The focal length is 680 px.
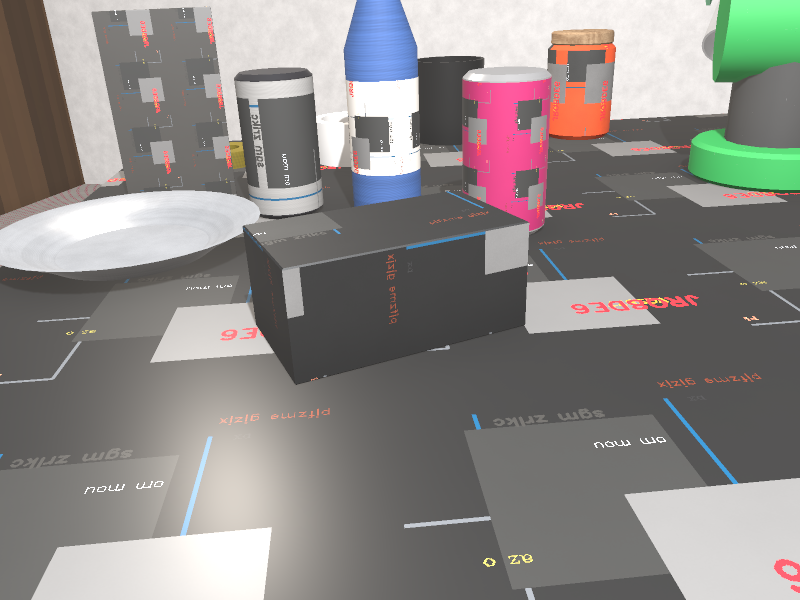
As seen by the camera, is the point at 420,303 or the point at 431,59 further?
the point at 431,59

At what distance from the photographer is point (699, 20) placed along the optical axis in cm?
306.1

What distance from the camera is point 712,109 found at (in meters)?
3.191

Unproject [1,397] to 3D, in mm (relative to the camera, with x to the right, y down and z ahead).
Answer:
(-199, 49, 342)

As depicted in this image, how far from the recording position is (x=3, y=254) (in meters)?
0.487

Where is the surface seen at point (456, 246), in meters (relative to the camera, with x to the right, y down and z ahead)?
(0.029, -0.028, 0.353)

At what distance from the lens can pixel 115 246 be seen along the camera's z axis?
0.539 metres

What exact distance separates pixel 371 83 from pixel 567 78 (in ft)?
1.284

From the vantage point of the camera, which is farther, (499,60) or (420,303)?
(499,60)

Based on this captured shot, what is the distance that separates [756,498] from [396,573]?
13.8 cm

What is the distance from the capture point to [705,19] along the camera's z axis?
3.053 meters

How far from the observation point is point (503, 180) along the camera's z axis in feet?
1.678

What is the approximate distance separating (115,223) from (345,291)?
33.7 centimetres

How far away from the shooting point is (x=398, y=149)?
56.0 cm

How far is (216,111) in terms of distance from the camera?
62.2 centimetres

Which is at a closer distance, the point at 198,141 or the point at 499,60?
the point at 198,141

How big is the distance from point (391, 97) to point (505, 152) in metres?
0.107
